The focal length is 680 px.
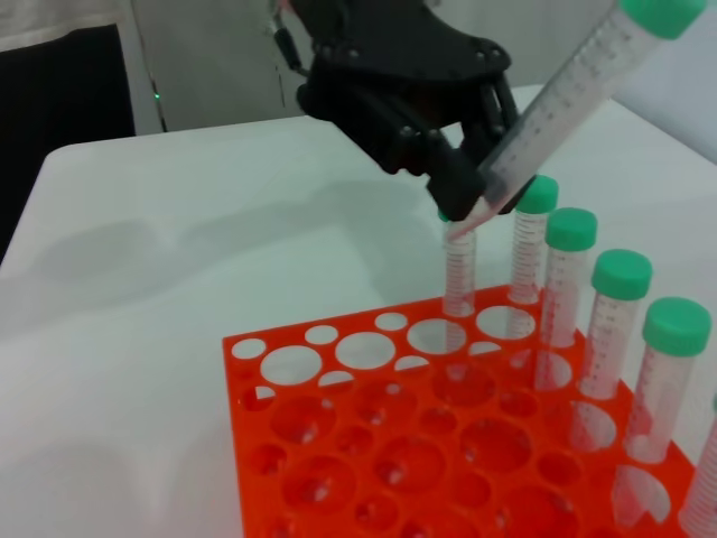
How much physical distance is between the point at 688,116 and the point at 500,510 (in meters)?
0.530

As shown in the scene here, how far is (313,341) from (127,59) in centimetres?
170.3

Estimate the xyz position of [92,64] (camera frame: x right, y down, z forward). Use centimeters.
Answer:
(-47.8, -36.2, 119.7)

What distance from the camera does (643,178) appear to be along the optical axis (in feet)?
1.995

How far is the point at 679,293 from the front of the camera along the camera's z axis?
46.9 centimetres

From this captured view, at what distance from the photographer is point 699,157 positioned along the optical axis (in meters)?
0.632

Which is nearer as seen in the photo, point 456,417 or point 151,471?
point 456,417

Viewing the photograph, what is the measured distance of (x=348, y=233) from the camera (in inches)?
21.82

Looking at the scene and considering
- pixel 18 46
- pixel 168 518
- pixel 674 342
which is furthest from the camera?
pixel 18 46

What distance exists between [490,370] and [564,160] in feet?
1.220

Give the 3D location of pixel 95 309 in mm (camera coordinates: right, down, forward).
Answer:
(-189, 27, 479)

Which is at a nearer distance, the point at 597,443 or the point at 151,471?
the point at 597,443

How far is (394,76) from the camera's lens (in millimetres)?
271

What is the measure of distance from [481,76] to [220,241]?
0.314m

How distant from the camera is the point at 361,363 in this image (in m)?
0.421

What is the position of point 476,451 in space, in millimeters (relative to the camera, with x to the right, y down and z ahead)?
(49, 80, 304)

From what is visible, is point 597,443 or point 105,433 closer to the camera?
point 597,443

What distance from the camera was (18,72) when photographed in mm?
1125

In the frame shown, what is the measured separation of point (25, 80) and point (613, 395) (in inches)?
44.67

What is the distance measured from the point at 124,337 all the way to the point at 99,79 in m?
0.902

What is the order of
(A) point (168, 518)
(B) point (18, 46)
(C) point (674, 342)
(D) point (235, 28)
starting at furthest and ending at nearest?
(D) point (235, 28)
(B) point (18, 46)
(A) point (168, 518)
(C) point (674, 342)

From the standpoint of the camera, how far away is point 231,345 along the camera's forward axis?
352 millimetres

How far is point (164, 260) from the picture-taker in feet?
1.735
